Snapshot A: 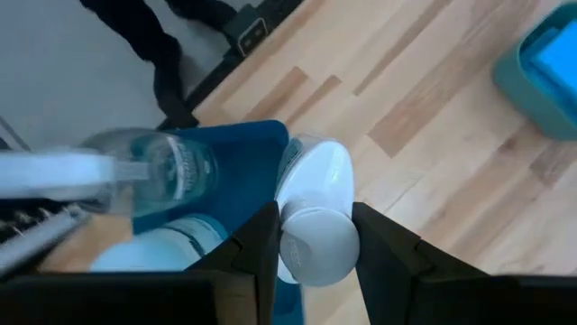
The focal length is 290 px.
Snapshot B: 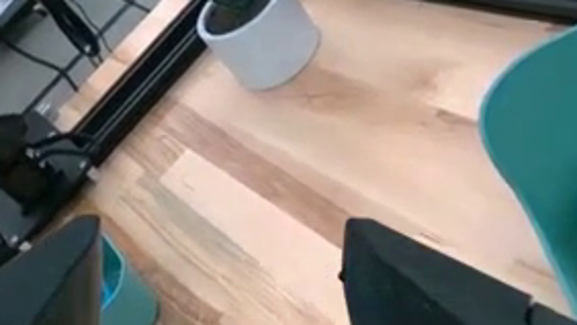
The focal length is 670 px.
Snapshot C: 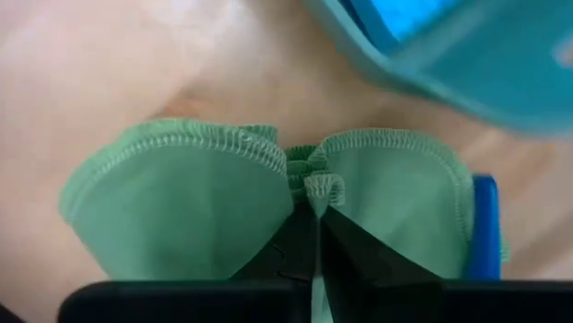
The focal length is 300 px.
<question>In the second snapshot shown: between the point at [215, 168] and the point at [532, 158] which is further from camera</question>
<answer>The point at [215, 168] sits farther back.</answer>
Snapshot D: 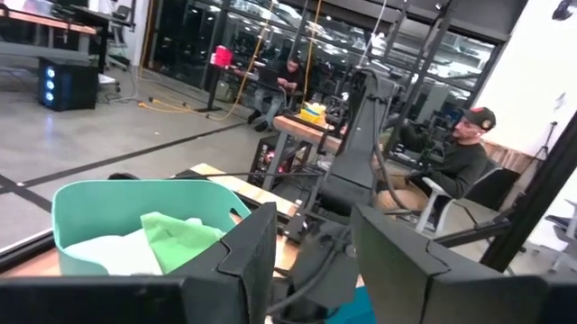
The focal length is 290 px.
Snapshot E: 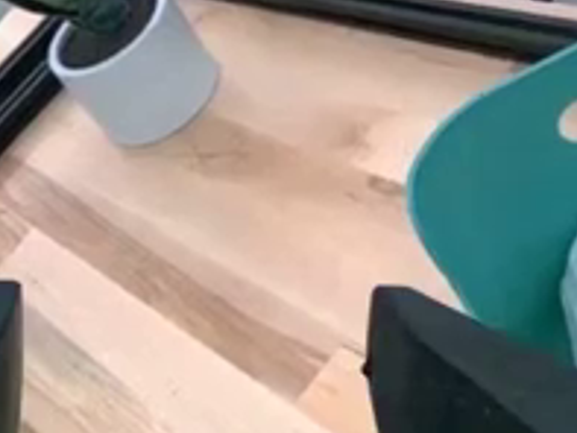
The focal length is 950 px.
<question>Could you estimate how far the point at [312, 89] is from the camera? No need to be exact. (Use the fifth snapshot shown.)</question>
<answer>Around 62 centimeters.</answer>
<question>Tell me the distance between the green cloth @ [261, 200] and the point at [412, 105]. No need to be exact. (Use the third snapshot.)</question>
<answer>I get 6 centimeters.</answer>
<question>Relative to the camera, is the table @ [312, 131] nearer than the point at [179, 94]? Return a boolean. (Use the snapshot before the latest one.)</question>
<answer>true</answer>
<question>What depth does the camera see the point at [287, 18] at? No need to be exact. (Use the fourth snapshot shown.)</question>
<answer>Depth: 435 centimeters.</answer>
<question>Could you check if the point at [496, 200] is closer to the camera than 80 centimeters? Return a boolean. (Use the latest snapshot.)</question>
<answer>true</answer>
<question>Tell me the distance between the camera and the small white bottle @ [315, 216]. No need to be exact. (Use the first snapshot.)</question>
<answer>About 9 centimeters from the camera.</answer>
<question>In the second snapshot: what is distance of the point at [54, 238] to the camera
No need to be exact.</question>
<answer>Around 9 centimeters.</answer>
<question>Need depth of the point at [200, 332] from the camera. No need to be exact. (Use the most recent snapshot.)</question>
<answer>Around 53 centimeters.</answer>
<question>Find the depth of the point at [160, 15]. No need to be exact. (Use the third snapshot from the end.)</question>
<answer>Its depth is about 9 centimeters.</answer>
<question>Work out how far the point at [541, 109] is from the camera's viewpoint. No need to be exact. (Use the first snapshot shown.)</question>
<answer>35 centimeters from the camera.</answer>
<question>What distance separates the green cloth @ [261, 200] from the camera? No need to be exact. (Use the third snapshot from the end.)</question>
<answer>That's 10 centimeters.</answer>
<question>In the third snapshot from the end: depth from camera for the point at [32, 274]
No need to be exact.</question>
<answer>10 centimeters or so.</answer>
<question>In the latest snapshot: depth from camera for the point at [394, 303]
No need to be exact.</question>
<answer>I'd say 10 centimeters.</answer>
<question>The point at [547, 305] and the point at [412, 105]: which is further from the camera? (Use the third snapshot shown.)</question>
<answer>The point at [412, 105], I'd say.</answer>
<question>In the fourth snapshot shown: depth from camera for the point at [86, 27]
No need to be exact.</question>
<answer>About 301 centimeters.</answer>
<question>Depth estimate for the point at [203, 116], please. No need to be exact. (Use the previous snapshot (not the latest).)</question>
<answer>Close to 435 centimeters.</answer>
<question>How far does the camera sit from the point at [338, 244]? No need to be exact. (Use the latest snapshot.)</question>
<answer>Its depth is about 53 centimeters.</answer>
